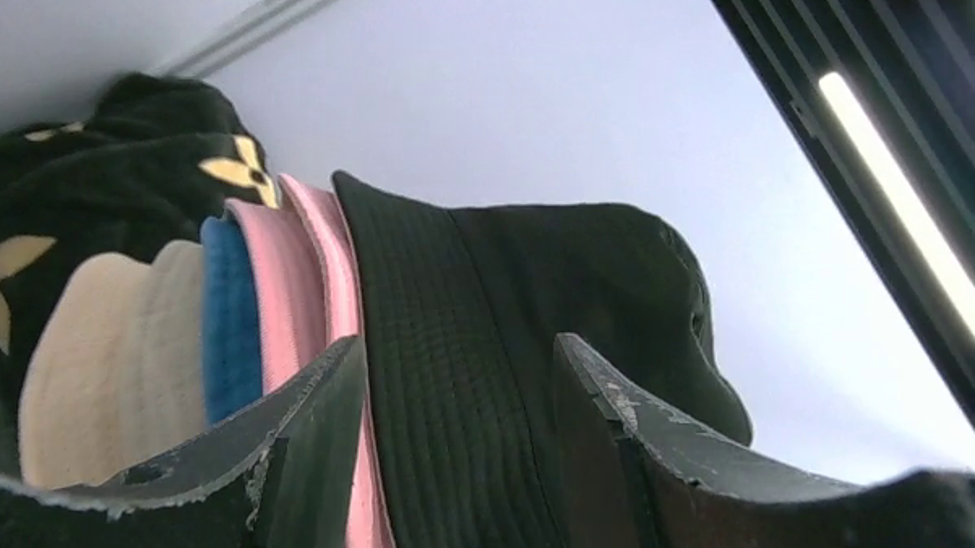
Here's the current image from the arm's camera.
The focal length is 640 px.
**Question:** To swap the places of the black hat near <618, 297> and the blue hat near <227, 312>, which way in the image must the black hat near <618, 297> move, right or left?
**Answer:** left

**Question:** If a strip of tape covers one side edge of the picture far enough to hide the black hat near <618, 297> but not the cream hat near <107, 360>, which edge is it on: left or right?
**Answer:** right

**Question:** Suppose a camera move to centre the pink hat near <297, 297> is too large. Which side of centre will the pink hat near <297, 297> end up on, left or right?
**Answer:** right

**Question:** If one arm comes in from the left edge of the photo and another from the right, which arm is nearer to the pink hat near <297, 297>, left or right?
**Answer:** left

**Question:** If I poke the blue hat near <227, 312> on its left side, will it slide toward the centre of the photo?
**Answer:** yes

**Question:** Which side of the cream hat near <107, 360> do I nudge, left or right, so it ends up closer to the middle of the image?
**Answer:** left

